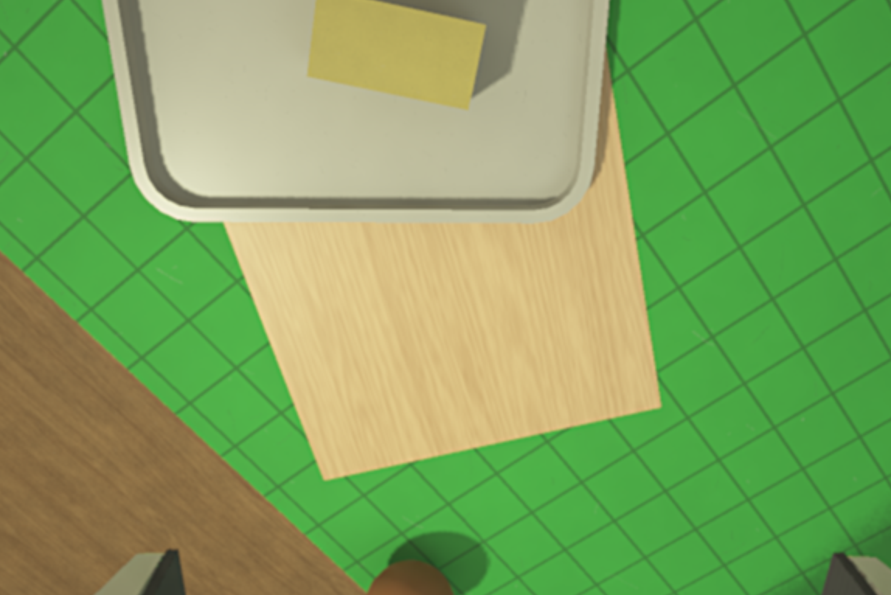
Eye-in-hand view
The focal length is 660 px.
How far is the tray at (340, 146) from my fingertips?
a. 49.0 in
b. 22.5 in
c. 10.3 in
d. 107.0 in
c. 10.3 in

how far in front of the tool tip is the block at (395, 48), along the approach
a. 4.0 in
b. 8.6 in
b. 8.6 in

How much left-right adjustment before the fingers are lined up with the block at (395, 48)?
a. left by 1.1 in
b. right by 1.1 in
a. left by 1.1 in

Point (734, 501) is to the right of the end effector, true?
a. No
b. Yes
b. Yes

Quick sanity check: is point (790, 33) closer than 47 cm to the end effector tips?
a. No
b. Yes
b. Yes

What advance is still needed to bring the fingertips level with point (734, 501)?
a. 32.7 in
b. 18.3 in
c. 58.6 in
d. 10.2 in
d. 10.2 in

